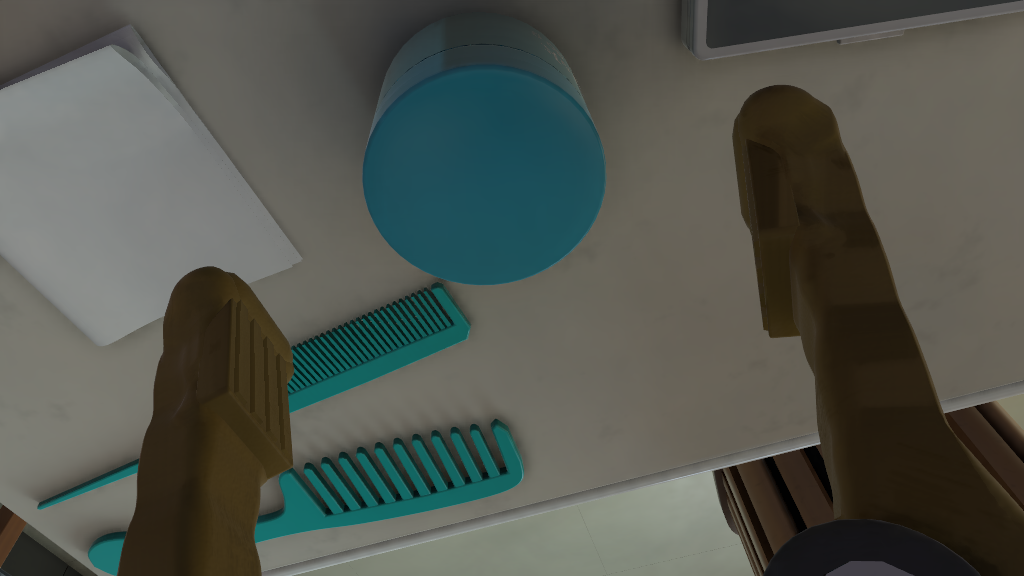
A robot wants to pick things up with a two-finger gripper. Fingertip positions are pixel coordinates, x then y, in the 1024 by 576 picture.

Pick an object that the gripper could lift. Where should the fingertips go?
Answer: [[337, 147], [622, 127]]

